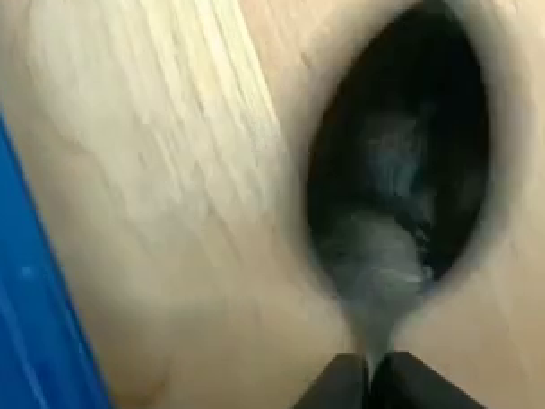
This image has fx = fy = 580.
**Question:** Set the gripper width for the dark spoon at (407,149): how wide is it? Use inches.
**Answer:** About 1 in, judging by the image.

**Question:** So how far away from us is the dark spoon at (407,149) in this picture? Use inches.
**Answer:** Its depth is about 3 in.

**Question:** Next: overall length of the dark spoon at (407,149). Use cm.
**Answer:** I'd guess 5 cm.

